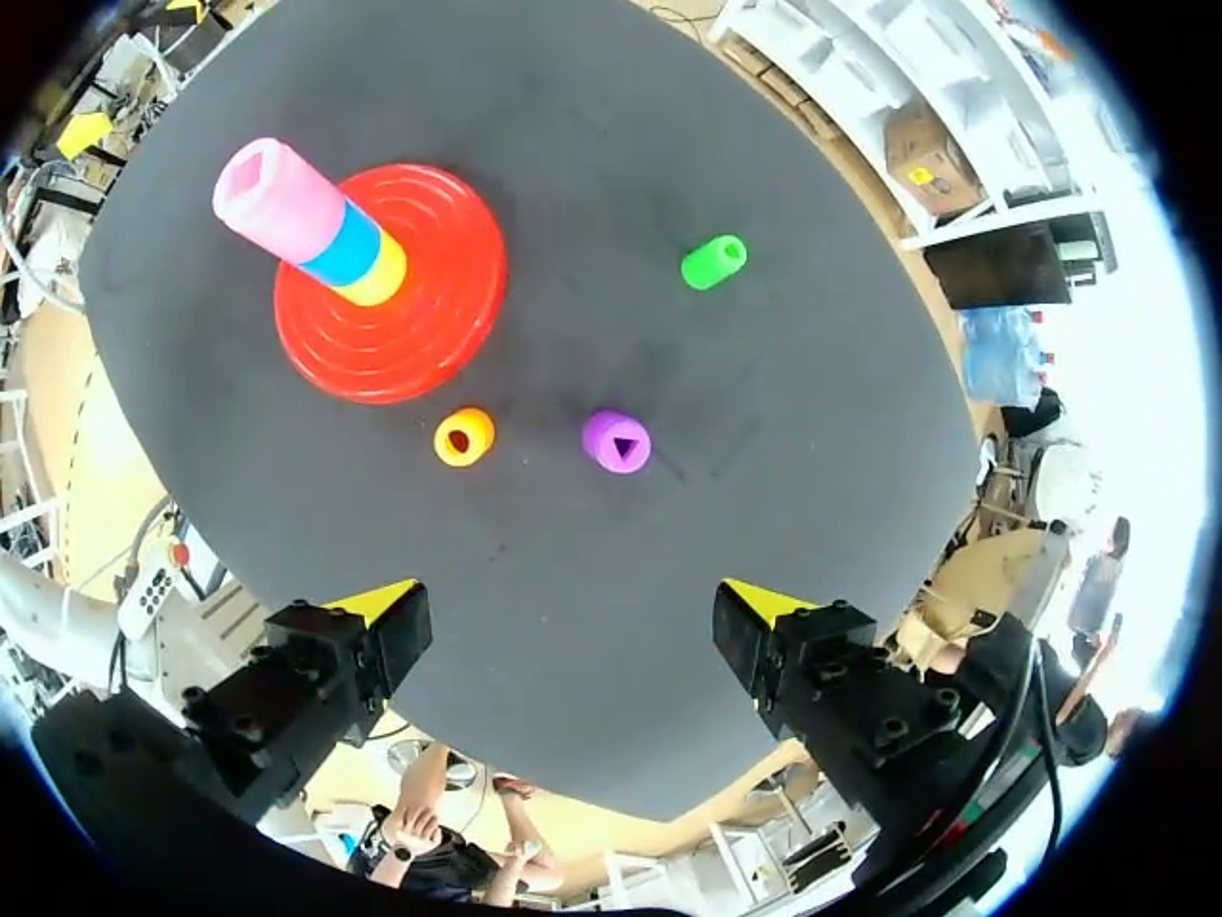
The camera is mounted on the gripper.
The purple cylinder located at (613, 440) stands 5.3 centimetres high.
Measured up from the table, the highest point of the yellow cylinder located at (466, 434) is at 5.4 centimetres.
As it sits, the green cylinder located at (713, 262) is 5.3 centimetres tall.
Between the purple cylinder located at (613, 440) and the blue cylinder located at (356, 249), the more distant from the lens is the purple cylinder.
